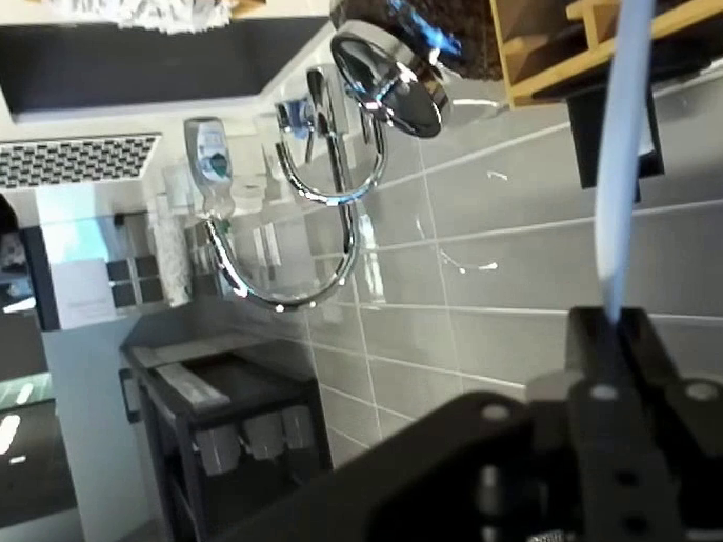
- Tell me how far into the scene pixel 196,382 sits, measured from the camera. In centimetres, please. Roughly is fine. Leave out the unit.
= 229
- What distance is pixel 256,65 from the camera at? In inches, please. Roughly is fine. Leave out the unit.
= 50
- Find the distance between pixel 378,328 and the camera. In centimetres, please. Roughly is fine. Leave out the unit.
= 142
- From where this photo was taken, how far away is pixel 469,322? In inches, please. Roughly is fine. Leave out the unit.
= 42
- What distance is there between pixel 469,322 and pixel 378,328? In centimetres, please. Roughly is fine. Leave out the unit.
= 37
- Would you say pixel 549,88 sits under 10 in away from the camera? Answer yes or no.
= No
